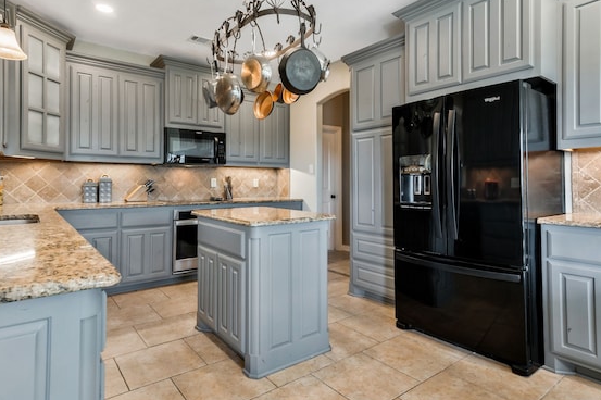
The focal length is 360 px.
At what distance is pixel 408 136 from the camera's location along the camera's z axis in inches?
108

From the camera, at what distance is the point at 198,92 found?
14.2 feet

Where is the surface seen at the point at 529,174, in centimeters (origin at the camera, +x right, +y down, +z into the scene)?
(133, -15, 217)

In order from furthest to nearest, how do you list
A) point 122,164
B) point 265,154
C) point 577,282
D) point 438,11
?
1. point 265,154
2. point 122,164
3. point 438,11
4. point 577,282

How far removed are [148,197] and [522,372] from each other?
3.93 m

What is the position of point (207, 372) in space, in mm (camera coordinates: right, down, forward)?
(-552, 1013, 2070)

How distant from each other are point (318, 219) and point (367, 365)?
0.94m

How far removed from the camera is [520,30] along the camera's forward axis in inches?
92.2

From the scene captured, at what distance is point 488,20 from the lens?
8.17 feet

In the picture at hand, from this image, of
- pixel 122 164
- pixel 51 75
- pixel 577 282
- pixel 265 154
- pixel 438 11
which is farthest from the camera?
pixel 265 154

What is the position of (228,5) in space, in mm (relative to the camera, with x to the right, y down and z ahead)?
(-625, -1673, 3129)

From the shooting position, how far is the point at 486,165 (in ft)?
7.38

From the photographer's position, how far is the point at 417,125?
2.65 metres

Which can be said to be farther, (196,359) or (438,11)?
(438,11)

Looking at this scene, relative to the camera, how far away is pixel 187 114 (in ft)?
14.0

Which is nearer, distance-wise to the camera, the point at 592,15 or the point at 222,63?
the point at 592,15

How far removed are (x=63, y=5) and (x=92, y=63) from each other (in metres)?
0.72

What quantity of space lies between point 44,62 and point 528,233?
4.02 meters

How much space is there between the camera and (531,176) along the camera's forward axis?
2187mm

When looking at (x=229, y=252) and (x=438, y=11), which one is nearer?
(x=229, y=252)

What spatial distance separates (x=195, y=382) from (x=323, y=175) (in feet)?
14.6

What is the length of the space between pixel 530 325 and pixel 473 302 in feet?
1.03

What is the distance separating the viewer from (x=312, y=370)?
2.12 m
